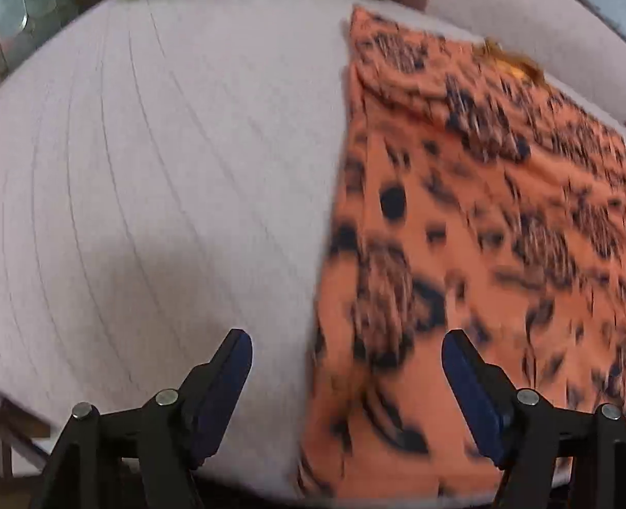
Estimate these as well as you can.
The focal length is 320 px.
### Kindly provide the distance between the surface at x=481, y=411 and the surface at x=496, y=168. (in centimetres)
21.6cm

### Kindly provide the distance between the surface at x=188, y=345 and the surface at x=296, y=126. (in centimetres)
16.2cm

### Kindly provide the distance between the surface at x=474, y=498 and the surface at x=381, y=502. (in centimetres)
5.3cm

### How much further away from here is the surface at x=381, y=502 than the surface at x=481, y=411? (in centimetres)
4.2cm

